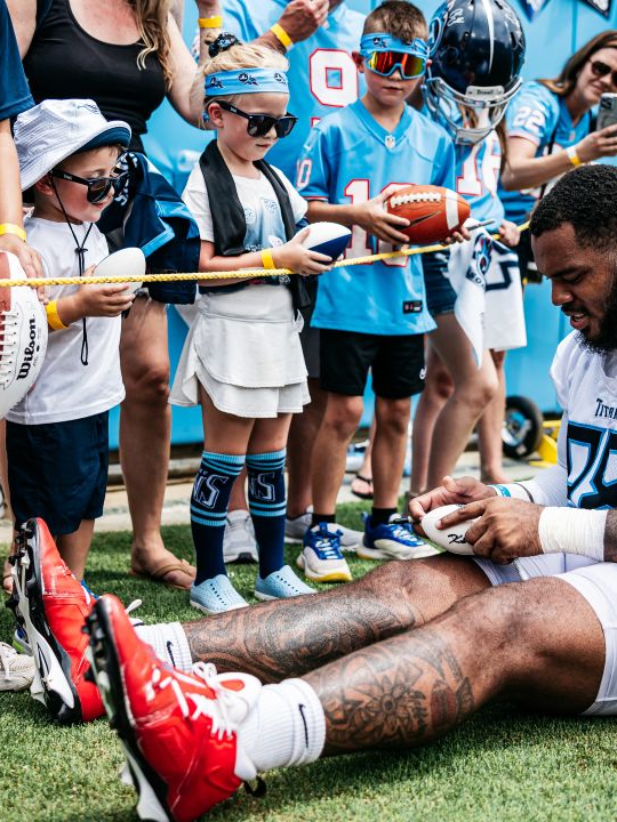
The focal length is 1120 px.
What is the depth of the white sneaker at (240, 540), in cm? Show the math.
Edge pixels: (239, 509), (240, 563)
Physical size parallel to the image plane ≈ 19.7 cm
Size in the image = √((240 - 239)² + (563 - 509)²) = 54 px
Depth = focal length × physical size / size in the image = 1120 × 19.7 / 54 = 408.6 cm
